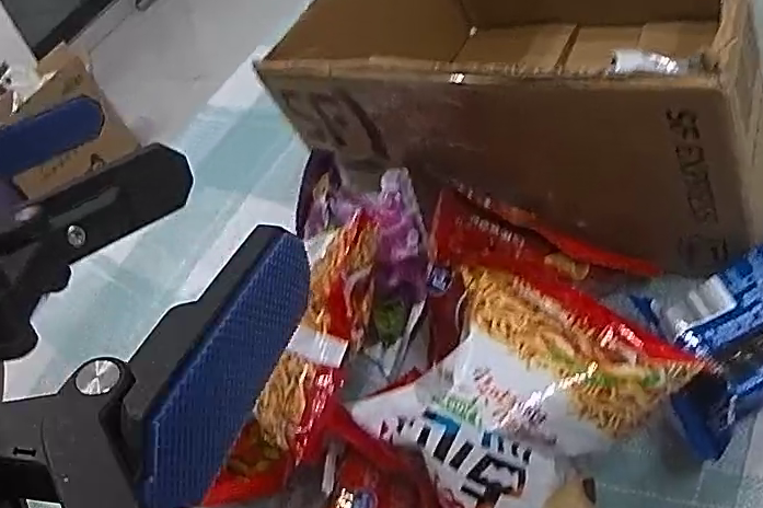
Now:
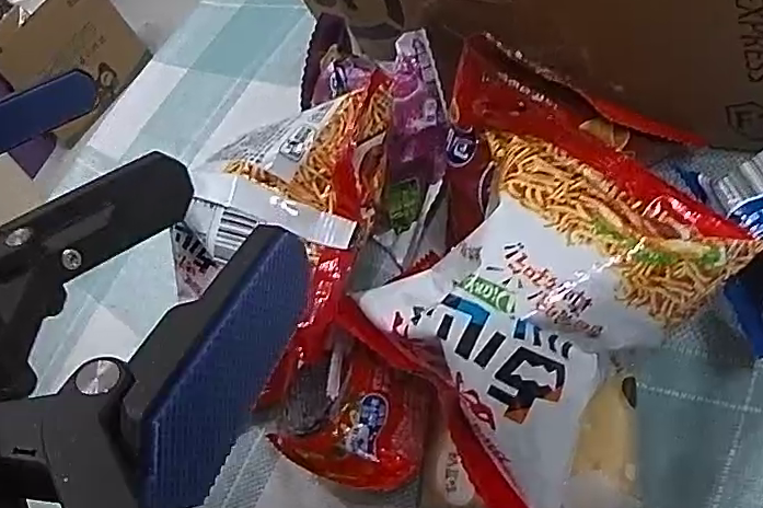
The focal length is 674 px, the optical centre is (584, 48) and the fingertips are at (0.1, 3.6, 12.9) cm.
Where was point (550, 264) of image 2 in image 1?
[512, 386]
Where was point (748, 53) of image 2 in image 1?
[691, 197]
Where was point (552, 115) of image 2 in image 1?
[518, 253]
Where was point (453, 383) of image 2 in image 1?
[432, 483]
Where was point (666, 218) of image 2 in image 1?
[616, 344]
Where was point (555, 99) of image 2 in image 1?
[521, 238]
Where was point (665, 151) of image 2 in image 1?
[622, 280]
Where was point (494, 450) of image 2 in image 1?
out of view
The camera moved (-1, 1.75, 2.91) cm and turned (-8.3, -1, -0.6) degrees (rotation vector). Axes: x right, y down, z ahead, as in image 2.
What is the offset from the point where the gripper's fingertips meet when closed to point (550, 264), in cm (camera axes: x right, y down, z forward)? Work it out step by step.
Match in image 1: (512, 386)
Lens distortion: too large to triangulate
Estimated depth ≈ 15.4 cm
Right of the camera ≈ -0.8 cm
Down from the camera ≈ 5.1 cm
From the fingertips = (right, down, depth) - fingertips = (-0.8, 5.1, 15.4) - (0.1, 3.6, 12.9) = (-0.9, 1.5, 2.5) cm
If I closed now, would that point be between the fingertips? no
